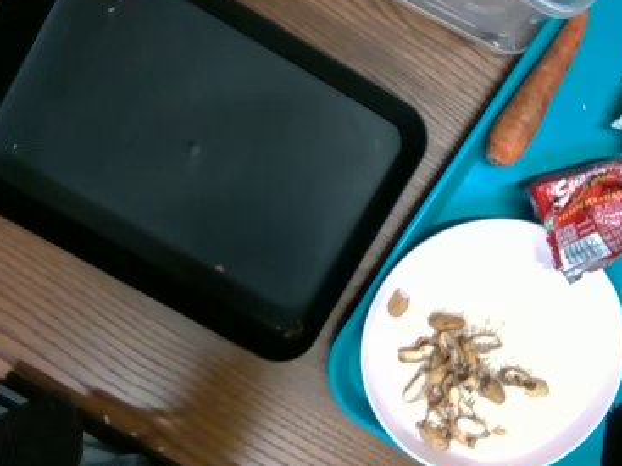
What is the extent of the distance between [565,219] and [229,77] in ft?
0.79

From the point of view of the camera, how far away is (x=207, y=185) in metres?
0.38

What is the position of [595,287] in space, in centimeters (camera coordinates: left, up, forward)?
(-19.6, -3.8, 36.8)

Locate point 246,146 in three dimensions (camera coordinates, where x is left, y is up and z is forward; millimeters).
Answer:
(43, 59, 376)

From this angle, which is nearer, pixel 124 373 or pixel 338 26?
pixel 338 26

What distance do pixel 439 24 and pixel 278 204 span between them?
16.5 centimetres

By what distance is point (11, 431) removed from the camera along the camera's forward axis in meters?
0.08

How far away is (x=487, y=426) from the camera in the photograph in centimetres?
38.3

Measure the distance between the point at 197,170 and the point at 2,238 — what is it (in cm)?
14.0

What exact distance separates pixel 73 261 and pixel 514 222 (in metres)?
0.30

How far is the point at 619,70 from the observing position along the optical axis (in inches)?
14.52

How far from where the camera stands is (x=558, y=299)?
0.38m

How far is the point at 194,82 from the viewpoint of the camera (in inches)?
14.63

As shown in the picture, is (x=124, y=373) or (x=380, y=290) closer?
(x=380, y=290)

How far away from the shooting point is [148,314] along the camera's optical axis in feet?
1.28

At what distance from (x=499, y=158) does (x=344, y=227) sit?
11.3 cm

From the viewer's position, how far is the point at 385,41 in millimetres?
371

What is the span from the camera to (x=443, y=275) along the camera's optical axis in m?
0.38

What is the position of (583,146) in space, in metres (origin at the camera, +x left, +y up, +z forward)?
(-0.192, 0.061, 0.375)

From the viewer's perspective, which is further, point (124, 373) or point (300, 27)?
point (124, 373)

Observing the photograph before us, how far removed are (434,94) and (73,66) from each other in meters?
0.24
